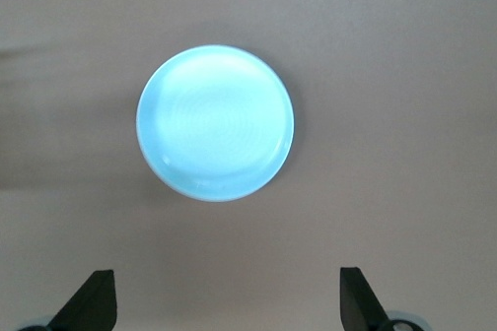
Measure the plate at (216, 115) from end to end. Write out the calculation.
Real size: about 18.5 cm
Edge pixels: (136, 123), (293, 123)
Size in pixels = 293 - 136 = 157 px
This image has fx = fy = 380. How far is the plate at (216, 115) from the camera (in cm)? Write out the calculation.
Depth = focal length * real size / size in pixels = 380 * 18.5 / 157 = 44.8 cm
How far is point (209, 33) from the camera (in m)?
0.439
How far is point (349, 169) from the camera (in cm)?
47.1
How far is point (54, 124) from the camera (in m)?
0.465
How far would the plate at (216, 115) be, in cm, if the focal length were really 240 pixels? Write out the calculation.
Depth = focal length * real size / size in pixels = 240 * 18.5 / 157 = 28.3 cm
